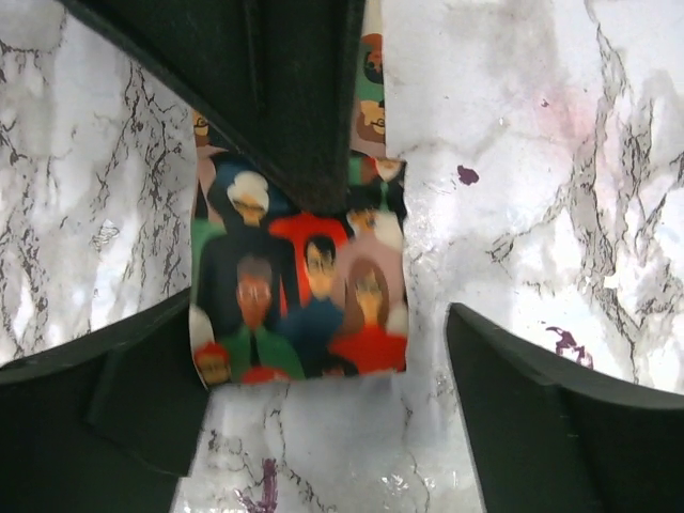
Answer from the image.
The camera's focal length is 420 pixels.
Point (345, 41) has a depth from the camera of 9.5 cm.
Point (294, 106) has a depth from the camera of 10.6 cm.
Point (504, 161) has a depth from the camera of 17.5 cm.
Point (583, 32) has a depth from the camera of 18.7 cm.
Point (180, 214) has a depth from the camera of 15.6 cm.
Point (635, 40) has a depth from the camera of 19.0 cm.
